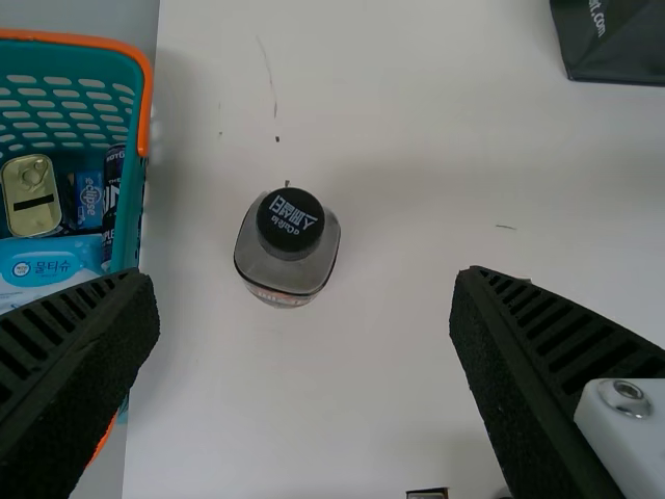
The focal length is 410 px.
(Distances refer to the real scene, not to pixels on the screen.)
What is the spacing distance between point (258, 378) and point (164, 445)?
0.091 meters

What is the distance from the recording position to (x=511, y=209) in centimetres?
43.7

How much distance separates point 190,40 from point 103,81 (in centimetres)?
10.2

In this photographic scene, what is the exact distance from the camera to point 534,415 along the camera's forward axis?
2.65 inches

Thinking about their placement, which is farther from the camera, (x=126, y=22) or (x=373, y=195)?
(x=126, y=22)

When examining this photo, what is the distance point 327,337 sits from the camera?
37.5cm

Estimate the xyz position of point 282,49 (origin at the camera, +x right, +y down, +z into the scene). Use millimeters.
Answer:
(-57, -218, 454)

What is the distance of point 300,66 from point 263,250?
0.301 meters

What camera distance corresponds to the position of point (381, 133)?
44.1 cm

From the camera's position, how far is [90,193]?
0.498 m

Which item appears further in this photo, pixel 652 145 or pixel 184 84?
pixel 652 145

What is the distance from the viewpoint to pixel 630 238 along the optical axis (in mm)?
446

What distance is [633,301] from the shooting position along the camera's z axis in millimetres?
426

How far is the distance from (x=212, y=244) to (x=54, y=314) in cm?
29.7

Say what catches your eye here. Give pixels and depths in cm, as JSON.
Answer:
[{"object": "bottle", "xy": [288, 250], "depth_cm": 21.7}]

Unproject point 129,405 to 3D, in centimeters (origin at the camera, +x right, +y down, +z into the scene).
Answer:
(-17.0, 13.6, 33.6)

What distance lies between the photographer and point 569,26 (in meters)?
0.487

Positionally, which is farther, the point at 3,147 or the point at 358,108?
the point at 3,147
